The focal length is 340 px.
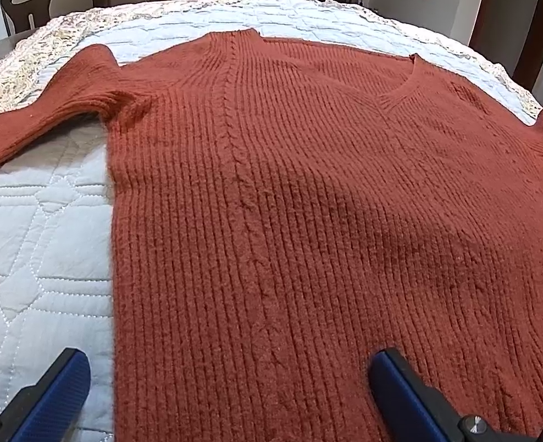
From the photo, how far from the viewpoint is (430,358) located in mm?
110

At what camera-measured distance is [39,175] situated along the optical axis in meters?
0.162

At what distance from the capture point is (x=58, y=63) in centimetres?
27.4

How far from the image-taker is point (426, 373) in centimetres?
10.5

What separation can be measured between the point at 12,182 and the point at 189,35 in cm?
25.4

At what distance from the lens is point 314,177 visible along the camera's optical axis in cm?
15.2

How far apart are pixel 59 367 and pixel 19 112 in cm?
21.2

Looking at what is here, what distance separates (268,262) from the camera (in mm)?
129

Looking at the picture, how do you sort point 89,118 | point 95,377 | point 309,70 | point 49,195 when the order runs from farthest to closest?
point 309,70 → point 89,118 → point 49,195 → point 95,377

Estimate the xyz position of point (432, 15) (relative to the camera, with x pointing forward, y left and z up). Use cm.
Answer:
(194.8, -121.6, 150.5)

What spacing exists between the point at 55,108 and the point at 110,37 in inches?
8.78

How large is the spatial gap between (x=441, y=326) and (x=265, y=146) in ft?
0.383

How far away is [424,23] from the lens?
81.68 inches

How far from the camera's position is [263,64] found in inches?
10.20

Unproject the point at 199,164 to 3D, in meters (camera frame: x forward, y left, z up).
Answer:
(0.155, 0.033, 0.027)

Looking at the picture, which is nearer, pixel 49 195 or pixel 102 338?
pixel 102 338

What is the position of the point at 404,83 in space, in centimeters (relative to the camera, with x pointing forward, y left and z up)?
(27.5, -12.3, 12.5)

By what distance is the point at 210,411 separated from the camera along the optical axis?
0.090 m

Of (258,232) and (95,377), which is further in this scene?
(258,232)

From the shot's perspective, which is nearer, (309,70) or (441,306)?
(441,306)

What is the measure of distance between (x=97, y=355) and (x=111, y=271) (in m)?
0.037

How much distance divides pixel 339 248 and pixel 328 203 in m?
0.022

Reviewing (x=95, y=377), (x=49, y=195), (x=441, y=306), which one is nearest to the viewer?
(x=95, y=377)
